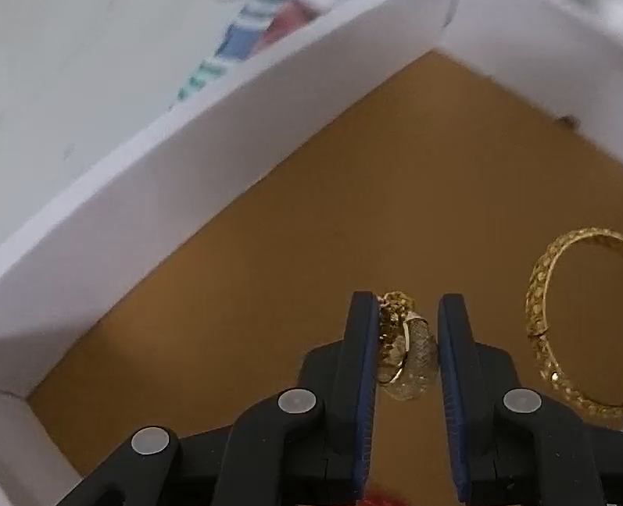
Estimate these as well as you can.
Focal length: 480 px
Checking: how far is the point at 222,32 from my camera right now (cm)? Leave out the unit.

43.3

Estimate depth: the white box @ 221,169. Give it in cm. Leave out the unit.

28.3

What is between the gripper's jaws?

a gold, sparkly piece of jewelry

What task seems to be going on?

The gripper seems to be picking up or placing jewelry in a box.

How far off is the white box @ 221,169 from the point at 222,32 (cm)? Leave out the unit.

22.4

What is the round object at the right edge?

a gold bangle

